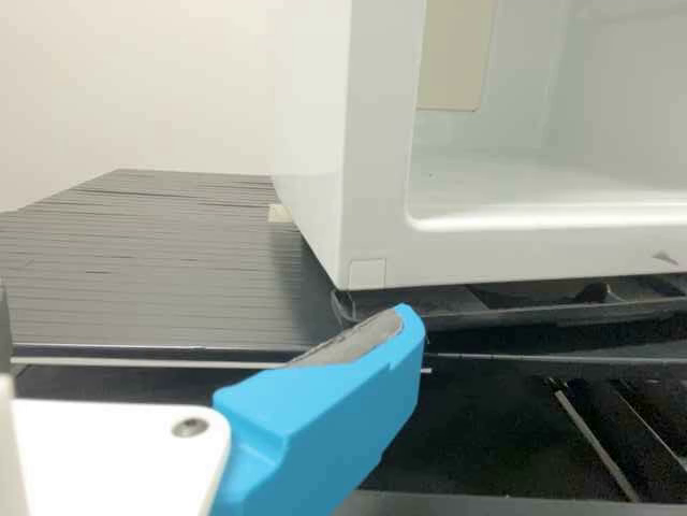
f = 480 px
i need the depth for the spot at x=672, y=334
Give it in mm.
295 millimeters.
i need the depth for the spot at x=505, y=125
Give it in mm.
564 millimeters.
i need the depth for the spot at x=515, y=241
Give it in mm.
254 millimeters.
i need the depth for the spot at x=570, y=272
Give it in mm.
267 millimeters.
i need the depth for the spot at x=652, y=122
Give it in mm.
415 millimeters.
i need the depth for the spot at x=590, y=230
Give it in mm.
260 millimeters.
